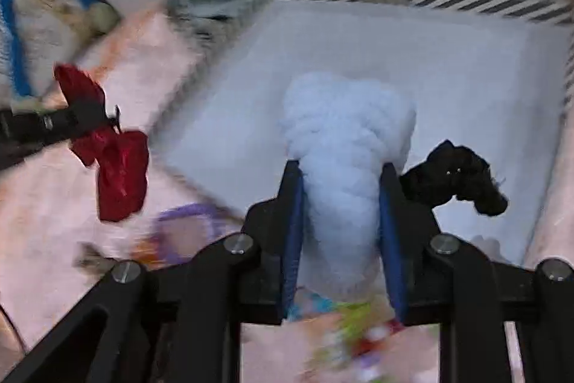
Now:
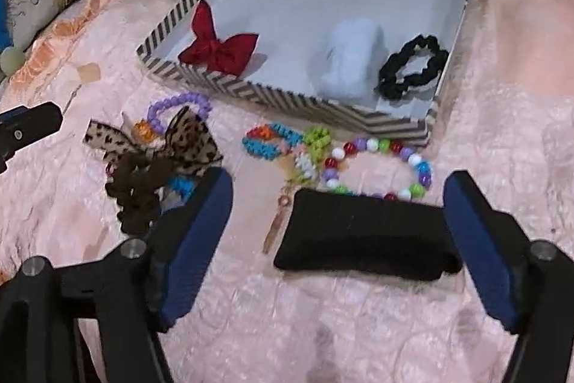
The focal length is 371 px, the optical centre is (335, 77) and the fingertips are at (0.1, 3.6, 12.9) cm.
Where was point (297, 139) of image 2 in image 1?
[324, 305]
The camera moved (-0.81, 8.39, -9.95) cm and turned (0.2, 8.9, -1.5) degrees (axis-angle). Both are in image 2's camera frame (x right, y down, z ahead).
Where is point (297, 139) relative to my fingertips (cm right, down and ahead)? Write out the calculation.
In image 1: (324, 305)
Lens distortion: too large to triangulate
Depth ≈ 27.9 cm
Right of the camera = (x − centre x) × depth ÷ focal length = (297 − 335) × 27.9 ÷ 371 = -2.9 cm
Down from the camera = (y − centre y) × depth ÷ focal length = (139 − 77) × 27.9 ÷ 371 = 4.7 cm
From the fingertips = (right, down, depth) − fingertips = (-2.9, 4.7, 27.9) − (0.1, 3.6, 12.9) = (-3.0, 1.1, 15.0) cm
If I closed now, would that point be between the fingertips? no
